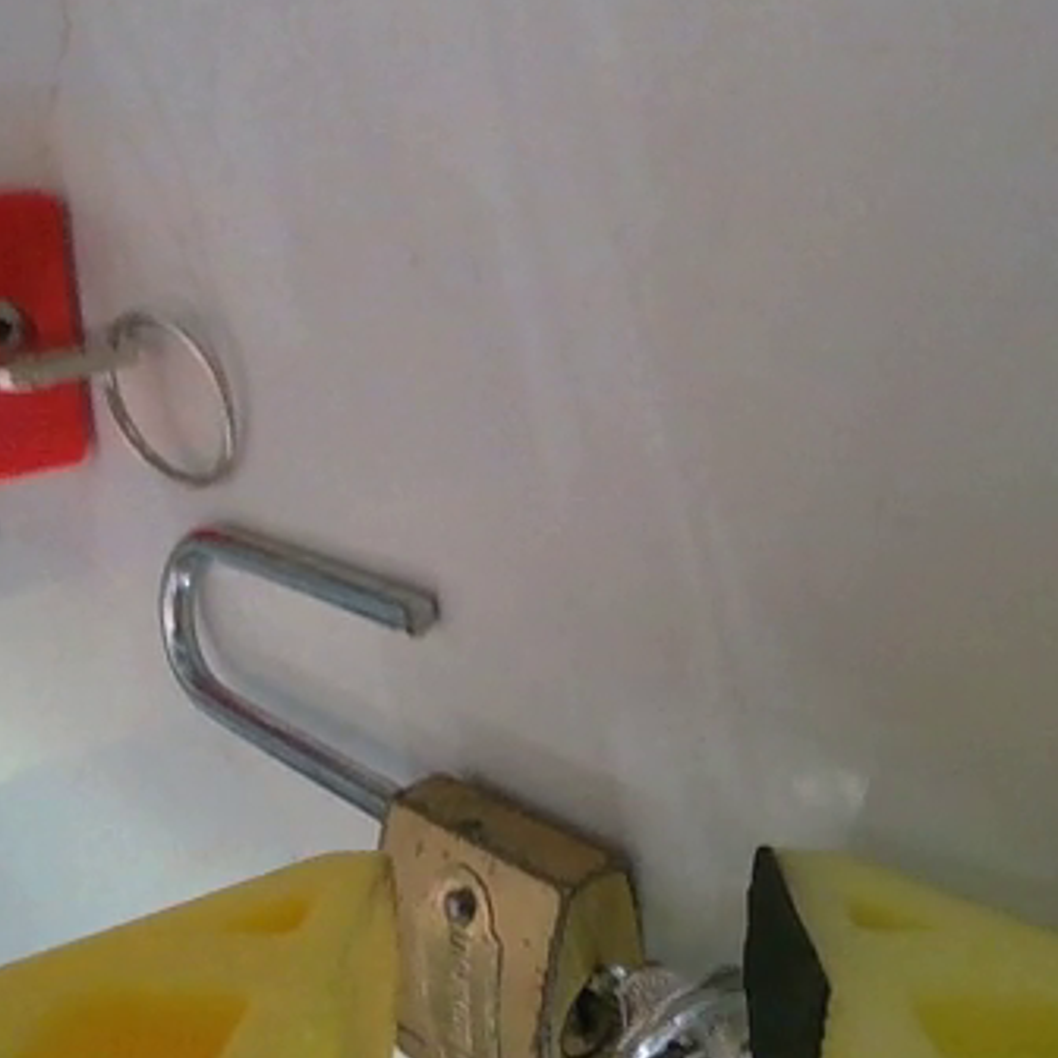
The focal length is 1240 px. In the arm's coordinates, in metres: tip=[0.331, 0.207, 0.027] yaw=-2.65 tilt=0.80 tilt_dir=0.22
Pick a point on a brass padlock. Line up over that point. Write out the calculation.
Brass padlock: at (486, 961)
Where the gripper would land: (710, 833)
Gap right in the picture ≈ -0.017 m
Gap up in the picture ≈ -0.016 m
Picture right, in the arm's axes = (cos(yaw), sin(yaw)) = (cos(-2.65), sin(-2.65)) = (-0.882, -0.472)
Picture up, in the arm's axes = (-sin(yaw), cos(yaw)) = (0.472, -0.882)
Move = gap right × picture right + gap up × picture up = -0.017 × (-0.882, -0.472) + (-0.016) × (0.472, -0.882) = (0.007, 0.022) m
Target = tip + move = (0.331, 0.207) + (0.007, 0.022) = (0.338, 0.229) m
Distance to move = √(0.007² + 0.022²) = 0.023 m
Lined up before moving (within 0.02 m)? 0.023 ≥ 0.02, so no
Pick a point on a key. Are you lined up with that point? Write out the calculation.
Key: at (678, 1040)
Where the gripper would land: (710, 833)
Gap right in the picture ≈ 0.001 m
Gap up in the picture ≈ -0.017 m
Picture right, in the arm's axes = (cos(yaw), sin(yaw)) = (cos(-2.65), sin(-2.65)) = (-0.882, -0.472)
Picture up, in the arm's axes = (-sin(yaw), cos(yaw)) = (0.472, -0.882)
Move = gap right × picture right + gap up × picture up = 0.001 × (-0.882, -0.472) + (-0.017) × (0.472, -0.882) = (-0.009, 0.015) m
Target = tip + move = (0.331, 0.207) + (-0.009, 0.015) = (0.322, 0.222) m
Distance to move = √((-0.009)² + 0.015²) = 0.017 m
Lined up (within 0.02 m)? 0.017 < 0.02, so yes
